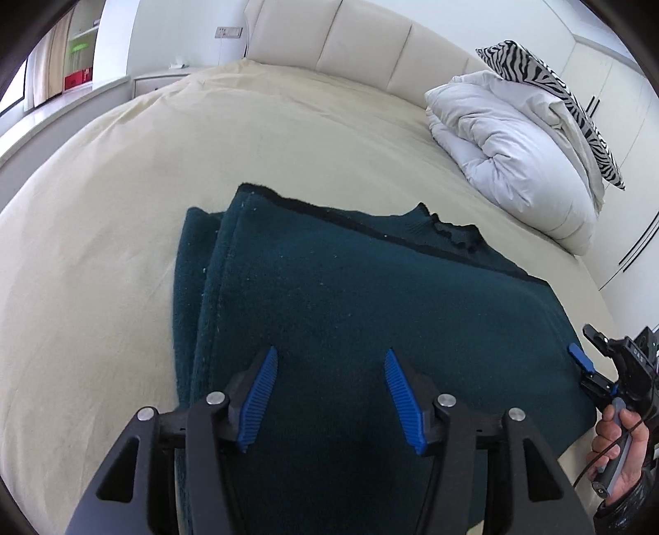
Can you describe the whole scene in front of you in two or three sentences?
I'm looking at a bed with a cream sheet and a padded headboard, with a folded dark teal garment lying in front of my gripper. A bundled white duvet and a zebra-striped pillow are heaped near the head of the bed, beside white cupboards. On the right, a person's hand is holding another black gripper with blue pads.
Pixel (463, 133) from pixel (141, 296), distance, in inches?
Estimated: 29.3 inches.
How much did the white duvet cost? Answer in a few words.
Can't tell from the photo.
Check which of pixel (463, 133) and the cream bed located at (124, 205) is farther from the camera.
The more distant is pixel (463, 133).
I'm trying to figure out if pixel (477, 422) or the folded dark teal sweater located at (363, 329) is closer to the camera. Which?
Pixel (477, 422).
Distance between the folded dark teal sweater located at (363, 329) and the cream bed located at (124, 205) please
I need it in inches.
Close to 7.8 inches.
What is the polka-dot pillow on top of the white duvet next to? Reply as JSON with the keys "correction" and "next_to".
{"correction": "The pillow has zebra stripes, not polka dots", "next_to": "white cupboards"}
